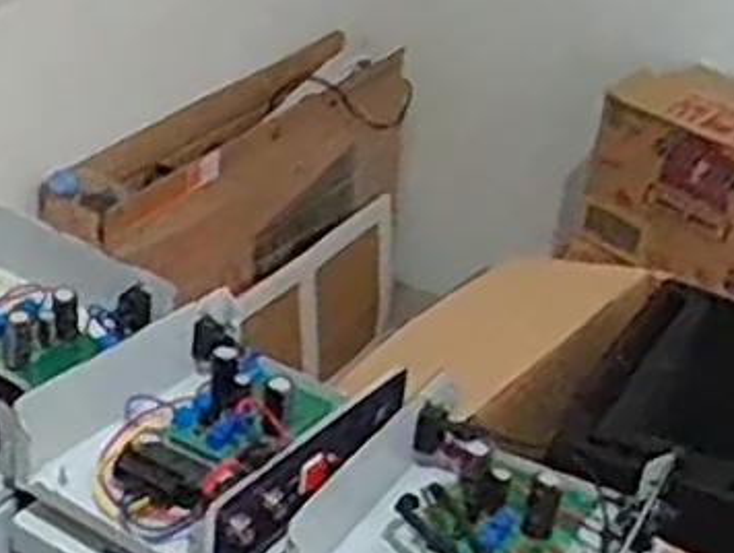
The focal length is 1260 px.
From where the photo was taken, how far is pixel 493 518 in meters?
0.713

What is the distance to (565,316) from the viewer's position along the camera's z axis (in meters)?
1.429

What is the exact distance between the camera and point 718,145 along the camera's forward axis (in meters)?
2.002

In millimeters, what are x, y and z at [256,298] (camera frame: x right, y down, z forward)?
(-191, 38, 2174)

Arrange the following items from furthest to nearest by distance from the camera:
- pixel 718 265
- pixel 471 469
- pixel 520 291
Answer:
pixel 718 265 > pixel 520 291 > pixel 471 469

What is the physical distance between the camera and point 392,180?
7.643 ft

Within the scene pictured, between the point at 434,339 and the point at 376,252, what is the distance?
0.735m

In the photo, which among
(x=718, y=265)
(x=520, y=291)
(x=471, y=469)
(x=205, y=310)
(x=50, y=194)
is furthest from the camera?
(x=718, y=265)

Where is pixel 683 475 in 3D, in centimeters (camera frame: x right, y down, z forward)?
(21.2, 13.5, 87.1)

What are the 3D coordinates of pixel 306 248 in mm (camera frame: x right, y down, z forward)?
(-105, -48, 2169)

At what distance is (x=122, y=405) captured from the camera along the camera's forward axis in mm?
770

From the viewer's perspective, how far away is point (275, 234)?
2089 mm

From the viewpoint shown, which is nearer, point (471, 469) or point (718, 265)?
point (471, 469)

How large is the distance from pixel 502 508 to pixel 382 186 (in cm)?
162.2

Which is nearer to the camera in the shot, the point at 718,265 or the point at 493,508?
the point at 493,508

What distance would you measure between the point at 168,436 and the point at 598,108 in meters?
1.358

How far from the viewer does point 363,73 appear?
2179mm

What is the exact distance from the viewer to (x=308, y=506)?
721 mm

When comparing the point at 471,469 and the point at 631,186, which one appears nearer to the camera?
the point at 471,469

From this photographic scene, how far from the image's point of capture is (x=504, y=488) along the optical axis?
72.3cm

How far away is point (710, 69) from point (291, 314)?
2.602 feet

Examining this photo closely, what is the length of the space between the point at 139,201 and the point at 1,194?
259mm

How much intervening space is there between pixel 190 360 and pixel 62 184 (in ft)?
2.960
